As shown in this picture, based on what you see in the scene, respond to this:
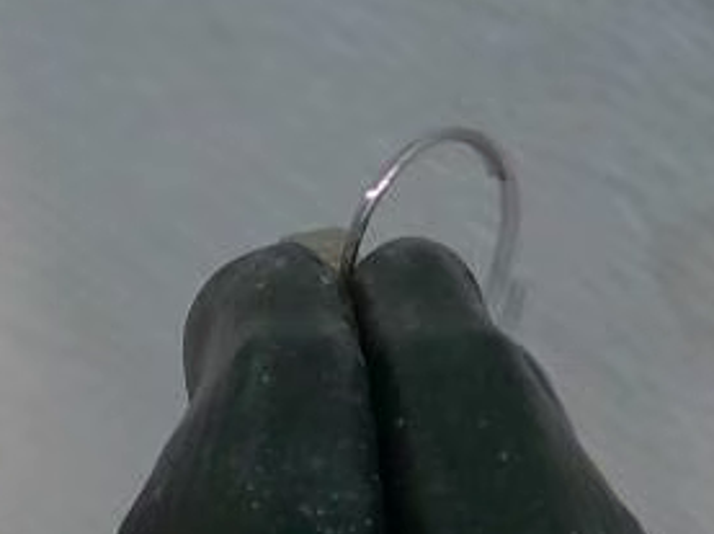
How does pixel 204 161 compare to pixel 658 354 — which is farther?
pixel 204 161

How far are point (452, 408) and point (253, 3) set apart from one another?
0.142 m

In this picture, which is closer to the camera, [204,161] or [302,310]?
[302,310]

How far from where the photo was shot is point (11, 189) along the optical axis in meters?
0.249

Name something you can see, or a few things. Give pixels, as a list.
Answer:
- key ring [436, 192]

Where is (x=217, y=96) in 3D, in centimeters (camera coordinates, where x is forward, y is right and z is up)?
(20.7, -2.8, 3.4)

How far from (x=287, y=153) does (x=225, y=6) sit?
0.100ft

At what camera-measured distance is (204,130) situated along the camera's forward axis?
212 millimetres

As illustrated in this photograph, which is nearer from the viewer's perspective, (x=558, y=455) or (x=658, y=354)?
(x=558, y=455)

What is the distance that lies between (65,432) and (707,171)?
0.181 m

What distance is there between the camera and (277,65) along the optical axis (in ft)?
0.646

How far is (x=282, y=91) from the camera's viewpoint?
0.651 feet

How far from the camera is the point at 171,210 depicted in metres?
0.225

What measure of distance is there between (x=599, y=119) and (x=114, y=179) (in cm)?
11.0

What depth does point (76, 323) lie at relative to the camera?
0.255 m

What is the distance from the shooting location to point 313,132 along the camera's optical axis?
198 mm

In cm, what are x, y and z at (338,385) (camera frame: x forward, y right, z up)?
(7.0, -0.1, -0.8)

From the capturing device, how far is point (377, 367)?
7.5cm
